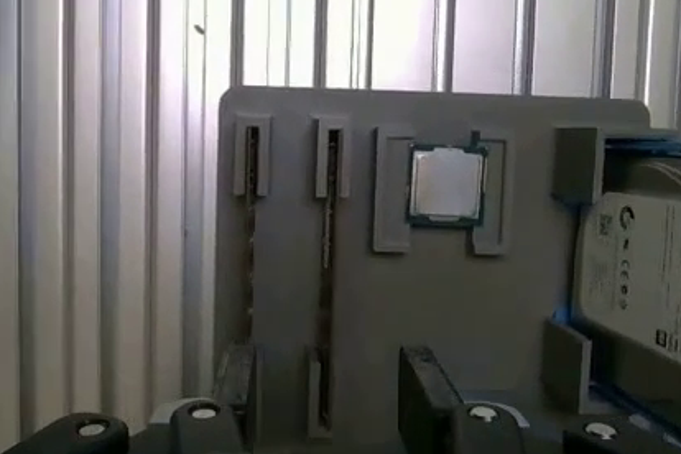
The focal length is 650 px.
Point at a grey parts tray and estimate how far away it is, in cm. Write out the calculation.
Pixel: (315, 163)
Endpoints: (217, 266), (569, 276)
Span in pixels = √((569 - 217)² + (276 - 266)²) = 352 px
Actual span ≈ 17.0 cm
Depth = focal length × actual span / span in pixels = 650 × 17.0 / 352 = 31.4 cm
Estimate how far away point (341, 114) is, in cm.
30.3
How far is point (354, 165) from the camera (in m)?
0.30
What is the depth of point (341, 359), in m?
0.31
